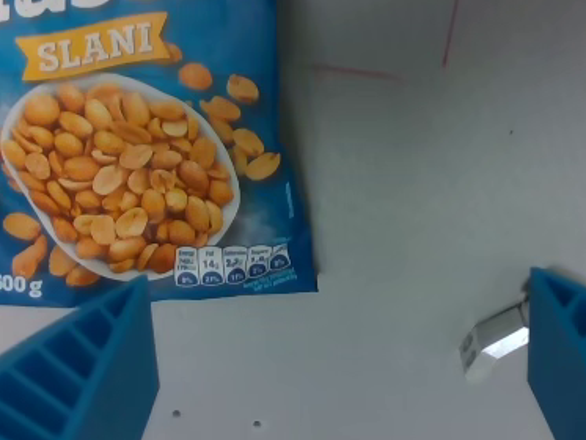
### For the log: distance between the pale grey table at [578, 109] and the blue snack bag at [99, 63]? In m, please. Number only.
0.178

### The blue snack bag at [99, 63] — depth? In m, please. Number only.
0.329

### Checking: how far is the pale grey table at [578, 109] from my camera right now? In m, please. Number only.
0.362

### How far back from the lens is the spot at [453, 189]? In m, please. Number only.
0.377

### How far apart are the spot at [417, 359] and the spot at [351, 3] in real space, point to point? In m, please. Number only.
0.156

